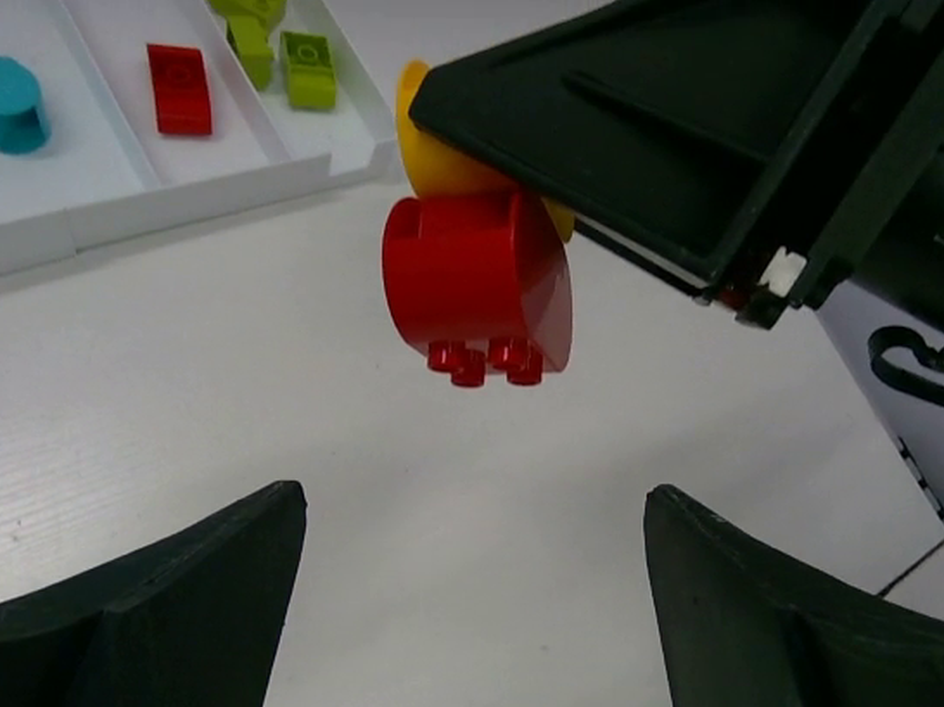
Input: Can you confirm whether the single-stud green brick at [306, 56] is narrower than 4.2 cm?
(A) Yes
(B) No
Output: A
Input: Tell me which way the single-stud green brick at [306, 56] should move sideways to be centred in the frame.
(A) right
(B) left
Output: A
